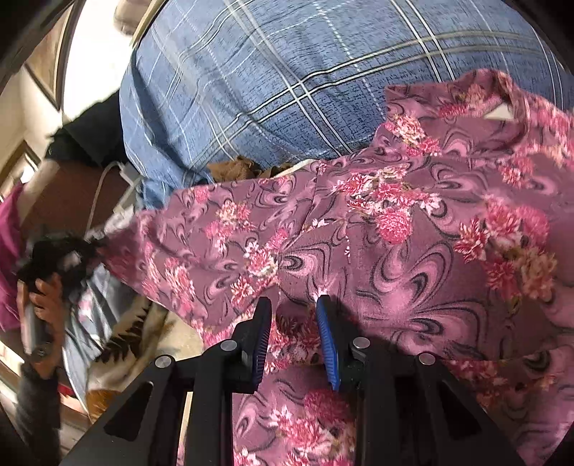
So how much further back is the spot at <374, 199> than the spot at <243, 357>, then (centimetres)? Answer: 6.5 centimetres
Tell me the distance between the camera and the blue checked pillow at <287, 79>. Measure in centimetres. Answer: 18.6 centimetres
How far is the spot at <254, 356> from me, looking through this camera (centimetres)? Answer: 7.7 centimetres
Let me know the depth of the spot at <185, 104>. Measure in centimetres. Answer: 26.3 centimetres
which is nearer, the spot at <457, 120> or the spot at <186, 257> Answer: The spot at <457, 120>
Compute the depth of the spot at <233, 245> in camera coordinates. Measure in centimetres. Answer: 20.4 centimetres
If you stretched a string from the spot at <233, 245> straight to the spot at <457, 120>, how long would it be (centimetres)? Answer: 22.9 centimetres
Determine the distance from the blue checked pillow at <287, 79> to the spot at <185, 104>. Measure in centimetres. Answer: 18.1 centimetres
